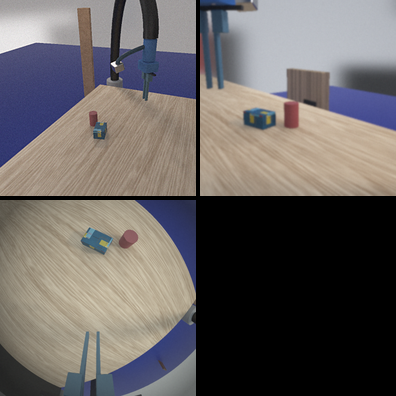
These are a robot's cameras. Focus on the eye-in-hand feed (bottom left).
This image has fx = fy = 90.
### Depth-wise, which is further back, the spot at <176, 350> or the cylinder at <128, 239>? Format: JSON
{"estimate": "spot at <176, 350>"}

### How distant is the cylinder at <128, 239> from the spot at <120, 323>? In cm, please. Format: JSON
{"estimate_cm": 22.3}

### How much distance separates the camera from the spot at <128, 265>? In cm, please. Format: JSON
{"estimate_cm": 21.4}

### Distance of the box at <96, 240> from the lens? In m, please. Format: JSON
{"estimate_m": 0.170}

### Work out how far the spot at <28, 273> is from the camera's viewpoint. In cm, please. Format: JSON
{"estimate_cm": 22.1}

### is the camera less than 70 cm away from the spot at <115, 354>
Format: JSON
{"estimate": true}

